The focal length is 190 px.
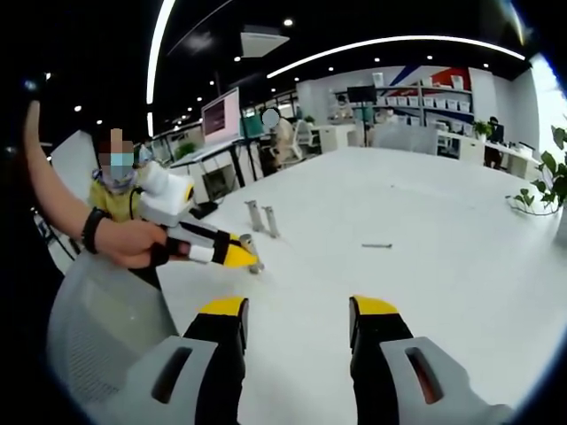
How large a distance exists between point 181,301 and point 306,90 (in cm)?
591.5

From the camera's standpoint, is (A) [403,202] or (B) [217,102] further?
(B) [217,102]

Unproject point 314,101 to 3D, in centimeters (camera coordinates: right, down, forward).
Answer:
(61.5, -338.8, 477.9)

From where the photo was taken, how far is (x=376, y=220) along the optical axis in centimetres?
35.5

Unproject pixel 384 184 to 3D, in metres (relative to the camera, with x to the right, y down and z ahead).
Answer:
(0.272, -0.095, 0.512)

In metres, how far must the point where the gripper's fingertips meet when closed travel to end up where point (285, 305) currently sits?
0.112

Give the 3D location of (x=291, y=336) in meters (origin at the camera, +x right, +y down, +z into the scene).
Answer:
(-0.001, 0.136, 0.182)

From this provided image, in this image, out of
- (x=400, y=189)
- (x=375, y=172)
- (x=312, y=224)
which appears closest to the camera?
(x=312, y=224)

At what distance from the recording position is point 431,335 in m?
0.133

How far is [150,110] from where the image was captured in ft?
10.768

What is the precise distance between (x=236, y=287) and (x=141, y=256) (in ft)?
0.494

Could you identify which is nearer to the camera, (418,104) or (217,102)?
(217,102)

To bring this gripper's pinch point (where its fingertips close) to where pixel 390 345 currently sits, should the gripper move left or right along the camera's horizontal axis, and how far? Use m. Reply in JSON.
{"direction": "right", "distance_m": 0.034}

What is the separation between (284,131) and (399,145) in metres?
1.624

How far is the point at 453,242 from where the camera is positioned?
0.802ft

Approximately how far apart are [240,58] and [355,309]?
4716 mm

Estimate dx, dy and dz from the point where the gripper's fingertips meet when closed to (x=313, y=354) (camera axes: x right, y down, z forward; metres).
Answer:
(0.017, 0.083, 0.031)

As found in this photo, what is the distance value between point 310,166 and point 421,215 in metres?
0.553

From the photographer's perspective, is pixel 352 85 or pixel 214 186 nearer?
pixel 214 186

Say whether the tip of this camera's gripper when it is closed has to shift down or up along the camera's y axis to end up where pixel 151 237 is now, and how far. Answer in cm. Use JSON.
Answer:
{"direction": "up", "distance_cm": 3.4}

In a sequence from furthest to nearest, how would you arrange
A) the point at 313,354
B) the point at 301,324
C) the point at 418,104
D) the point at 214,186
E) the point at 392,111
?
the point at 392,111
the point at 418,104
the point at 214,186
the point at 301,324
the point at 313,354

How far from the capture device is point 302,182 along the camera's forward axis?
0.631 metres

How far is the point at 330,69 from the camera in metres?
4.259

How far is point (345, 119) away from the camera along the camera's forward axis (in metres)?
4.164

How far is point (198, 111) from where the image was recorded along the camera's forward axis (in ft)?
13.699

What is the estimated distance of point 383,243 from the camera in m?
0.294

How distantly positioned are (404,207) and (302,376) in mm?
392
